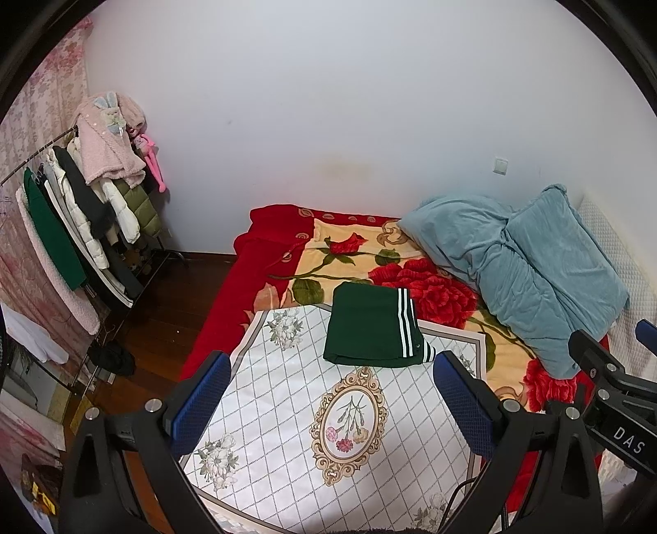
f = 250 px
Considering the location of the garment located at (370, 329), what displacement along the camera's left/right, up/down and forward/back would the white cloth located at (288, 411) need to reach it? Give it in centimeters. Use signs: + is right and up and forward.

23.9, 21.8, 11.6

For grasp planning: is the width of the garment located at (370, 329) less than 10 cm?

No.

